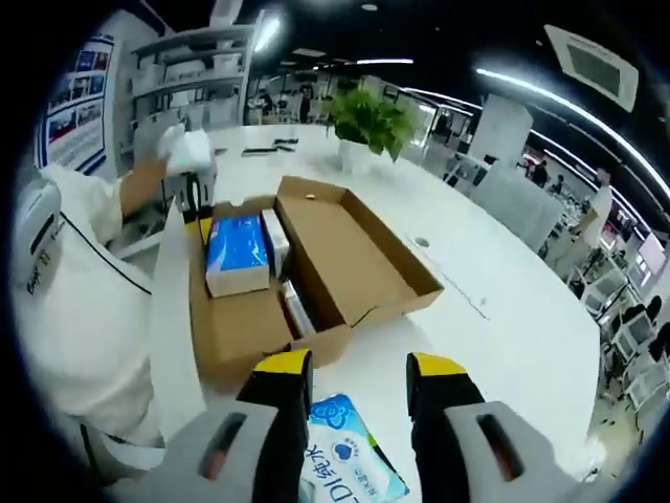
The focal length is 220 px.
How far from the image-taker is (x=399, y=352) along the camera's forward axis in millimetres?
297

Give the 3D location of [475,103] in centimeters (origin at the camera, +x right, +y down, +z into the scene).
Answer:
(285.5, -351.1, 358.7)

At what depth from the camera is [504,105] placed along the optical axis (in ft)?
10.635

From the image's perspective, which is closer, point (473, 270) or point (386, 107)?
point (473, 270)

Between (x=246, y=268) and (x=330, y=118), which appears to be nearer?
(x=246, y=268)

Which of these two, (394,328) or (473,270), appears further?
(473,270)

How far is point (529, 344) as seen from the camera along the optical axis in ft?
1.117

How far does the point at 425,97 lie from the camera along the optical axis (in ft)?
13.655

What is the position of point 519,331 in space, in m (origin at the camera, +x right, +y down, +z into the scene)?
(0.374, 0.170, 0.365)

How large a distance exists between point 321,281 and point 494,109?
18.758ft

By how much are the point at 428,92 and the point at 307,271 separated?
18.944 feet

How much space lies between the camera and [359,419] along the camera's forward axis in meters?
0.167

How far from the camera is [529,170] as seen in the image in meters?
3.483

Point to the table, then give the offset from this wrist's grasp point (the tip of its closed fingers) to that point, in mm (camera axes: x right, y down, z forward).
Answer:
(504, 314), offset (330, 78, 269)

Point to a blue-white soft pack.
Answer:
(351, 456)

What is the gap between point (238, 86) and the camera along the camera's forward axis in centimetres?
154.1

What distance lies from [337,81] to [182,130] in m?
5.916

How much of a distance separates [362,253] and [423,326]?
0.160 m

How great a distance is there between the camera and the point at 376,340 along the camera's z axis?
308 millimetres
